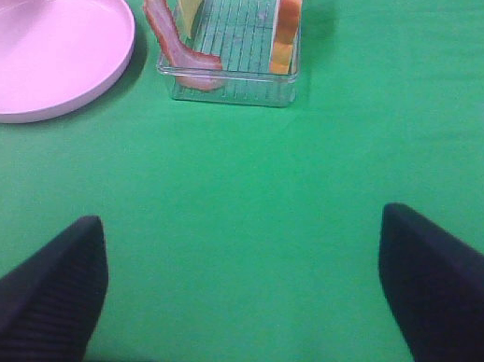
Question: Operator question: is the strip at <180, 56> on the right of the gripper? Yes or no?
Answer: No

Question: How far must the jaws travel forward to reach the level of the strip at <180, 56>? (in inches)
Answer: Approximately 13.6 inches

